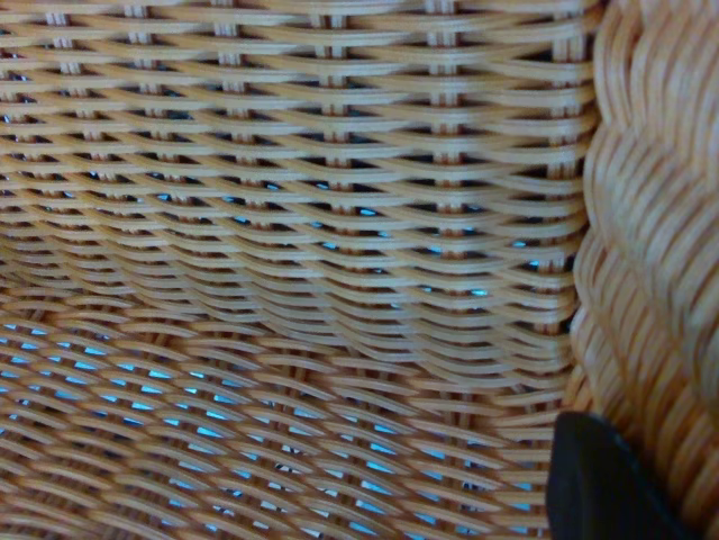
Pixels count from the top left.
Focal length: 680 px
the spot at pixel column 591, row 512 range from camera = 3.6 inches
